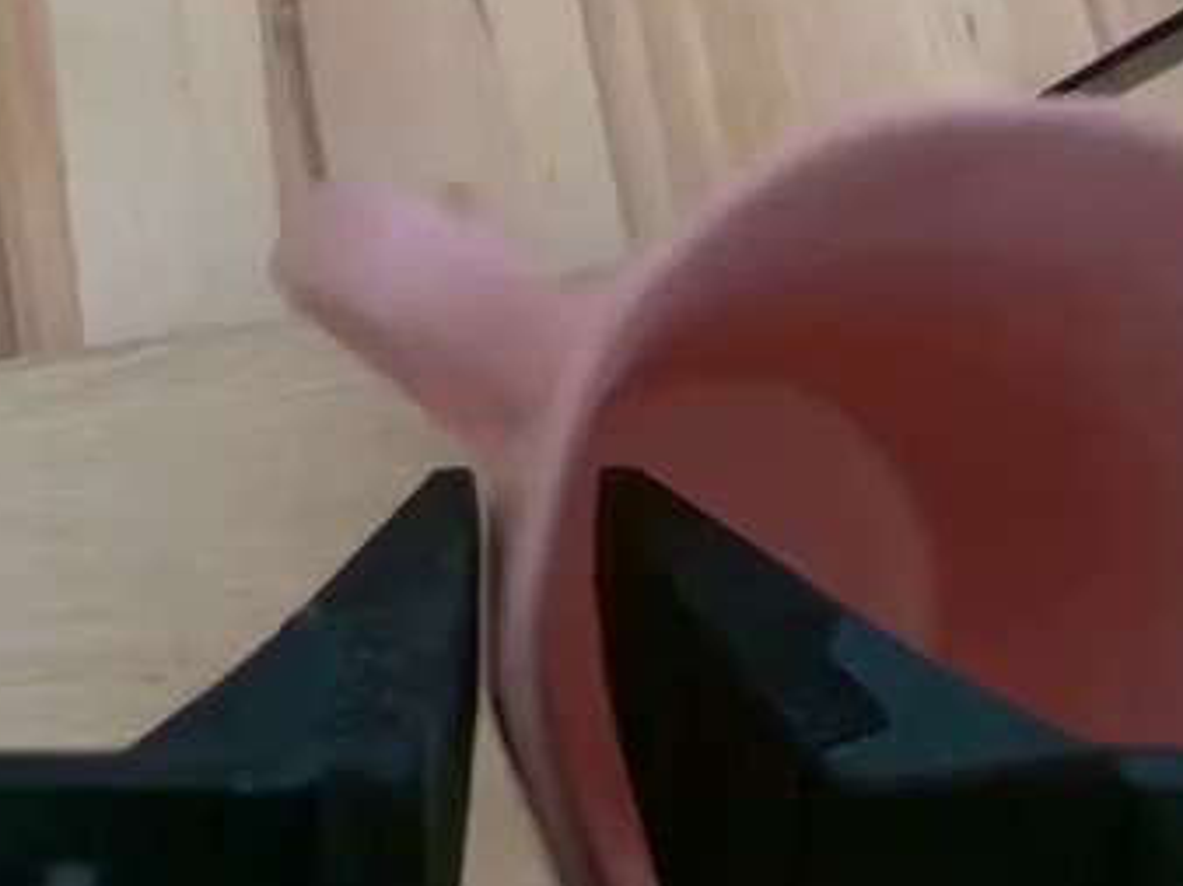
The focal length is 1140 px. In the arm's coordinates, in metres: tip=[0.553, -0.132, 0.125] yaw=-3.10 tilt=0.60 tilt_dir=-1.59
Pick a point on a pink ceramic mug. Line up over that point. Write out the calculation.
Pink ceramic mug: at (1065, 393)
Where the gripper would land: (552, 510)
Gap right in the image ≈ 0.058 m
Gap up in the image ≈ 0.014 m
Image right, in the arm's axes = (cos(yaw), sin(yaw)) = (cos(-3.10), sin(-3.10)) = (-0.999, -0.042)
Image up, in the arm's axes = (-sin(yaw), cos(yaw)) = (0.042, -0.999)
Move = gap right × image right + gap up × image up = 0.058 × (-0.999, -0.042) + 0.014 × (0.042, -0.999) = (-0.057, -0.016) m
New position = tip + move = (0.553, -0.132) + (-0.057, -0.016) = (0.496, -0.148) m
Length of the move = √((-0.057)² + (-0.016)²) = 0.059 m
Lined up before moving (within 0.02 m)? 0.059 ≥ 0.02, so no
